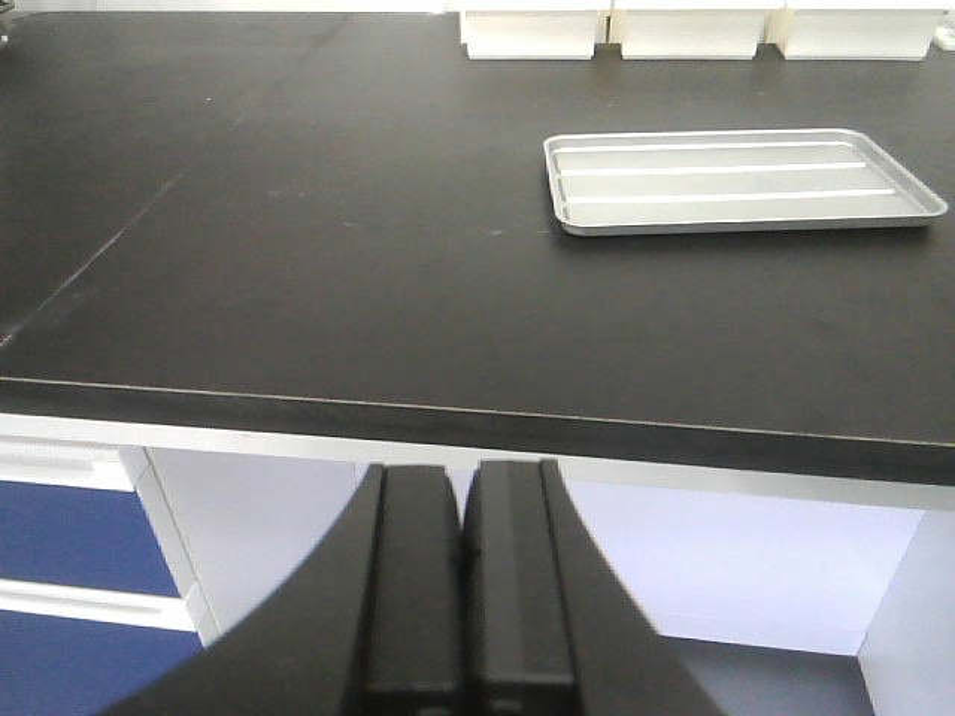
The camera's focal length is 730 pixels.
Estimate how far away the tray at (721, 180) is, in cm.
47.3
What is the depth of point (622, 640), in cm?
7.5
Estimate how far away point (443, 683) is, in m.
0.07
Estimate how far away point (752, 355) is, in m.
0.35
